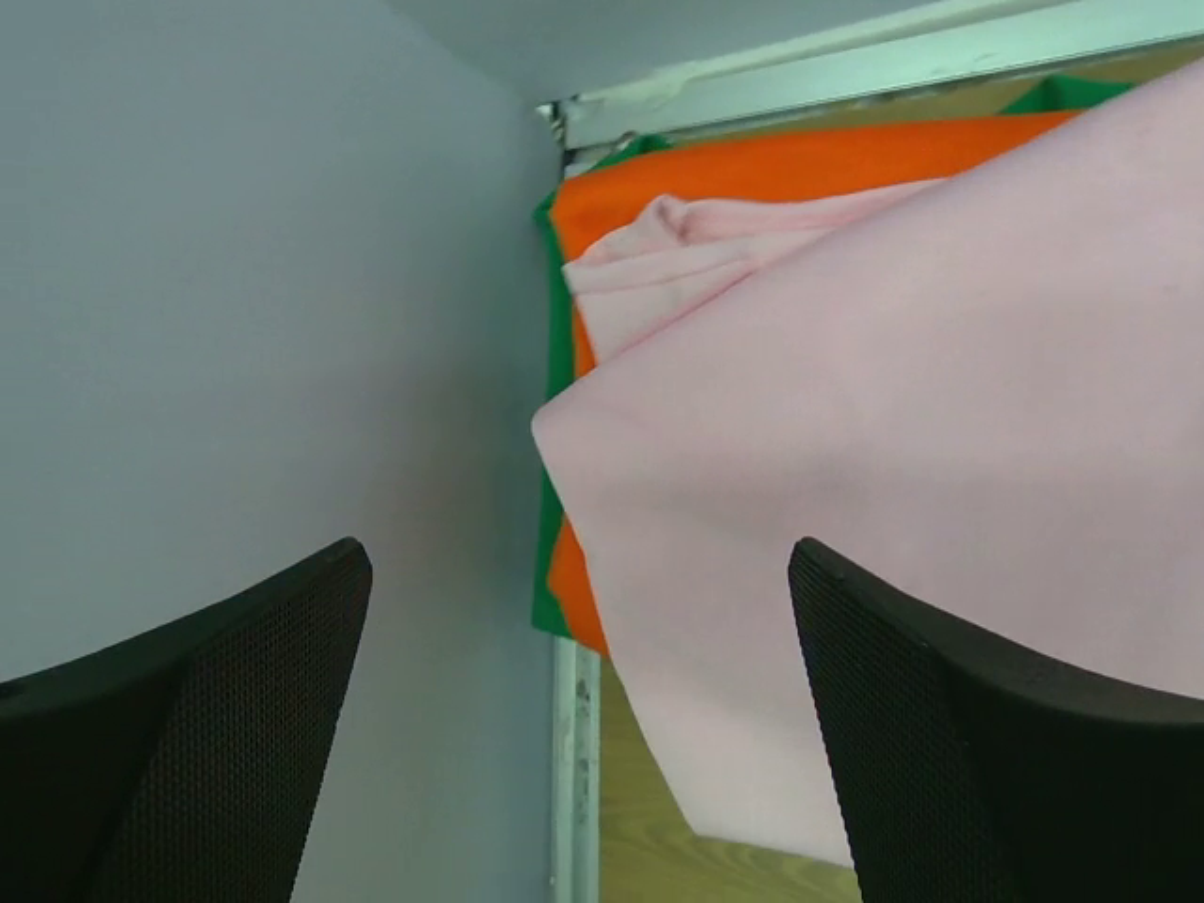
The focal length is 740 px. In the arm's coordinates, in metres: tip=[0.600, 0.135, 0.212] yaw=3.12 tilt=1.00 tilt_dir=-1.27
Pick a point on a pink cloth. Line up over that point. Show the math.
Pink cloth: pixel (954, 390)
Going straight down, the gripper lands at: (728, 531)
Offset right in the picture ≈ 0.068 m
Offset up in the picture ≈ 0.041 m
Picture right, in the arm's axes = (cos(yaw), sin(yaw)) = (cos(3.12), sin(3.12)) = (-1.000, 0.022)
Picture up, in the arm's axes = (-sin(yaw), cos(yaw)) = (-0.022, -1.000)
Move = offset right * picture right + offset up * picture up = 0.068 * (-1.000, 0.022) + 0.041 * (-0.022, -1.000) = (-0.069, -0.040) m
New position = tip + move = (0.600, 0.135) + (-0.069, -0.040) = (0.531, 0.095) m
Length of the move = sqrt((-0.069)^2 + (-0.040)^2) = 0.080 m
Lined up already (within 0.02 m)? 0.080 >= 0.02, so no
